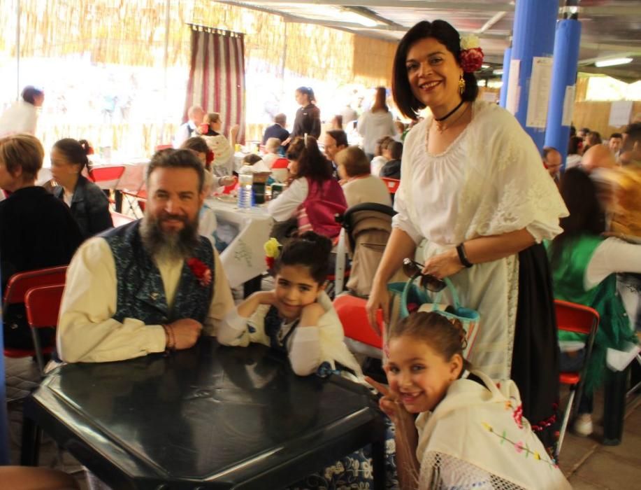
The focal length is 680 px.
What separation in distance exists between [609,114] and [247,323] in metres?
17.0

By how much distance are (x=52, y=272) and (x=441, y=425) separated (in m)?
2.10

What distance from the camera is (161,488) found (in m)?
1.27

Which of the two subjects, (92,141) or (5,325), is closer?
(5,325)

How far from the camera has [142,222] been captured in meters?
2.11

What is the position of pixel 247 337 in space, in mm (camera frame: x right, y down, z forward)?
(-226, 286, 2092)

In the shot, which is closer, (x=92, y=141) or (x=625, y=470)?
(x=625, y=470)

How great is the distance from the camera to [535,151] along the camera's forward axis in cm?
202

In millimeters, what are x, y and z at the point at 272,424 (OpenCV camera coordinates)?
(-108, 407, 1537)

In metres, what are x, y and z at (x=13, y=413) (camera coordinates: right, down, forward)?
(-1.47, 0.81, 3.26)

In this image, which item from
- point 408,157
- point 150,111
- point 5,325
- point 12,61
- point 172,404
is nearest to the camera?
point 172,404

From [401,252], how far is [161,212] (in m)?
0.81

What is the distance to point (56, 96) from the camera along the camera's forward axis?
8.74 metres

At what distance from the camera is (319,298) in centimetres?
219

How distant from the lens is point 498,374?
2109 mm

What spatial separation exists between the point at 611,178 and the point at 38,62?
7.21 metres

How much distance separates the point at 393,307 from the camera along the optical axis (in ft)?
7.41

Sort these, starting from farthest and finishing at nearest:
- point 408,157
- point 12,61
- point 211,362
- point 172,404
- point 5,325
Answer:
point 12,61 → point 5,325 → point 408,157 → point 211,362 → point 172,404

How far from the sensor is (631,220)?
3.34m

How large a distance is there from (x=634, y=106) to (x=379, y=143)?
32.4 feet

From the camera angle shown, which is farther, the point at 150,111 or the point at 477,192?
the point at 150,111

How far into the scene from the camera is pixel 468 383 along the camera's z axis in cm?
166

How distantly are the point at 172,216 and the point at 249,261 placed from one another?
8.73 feet
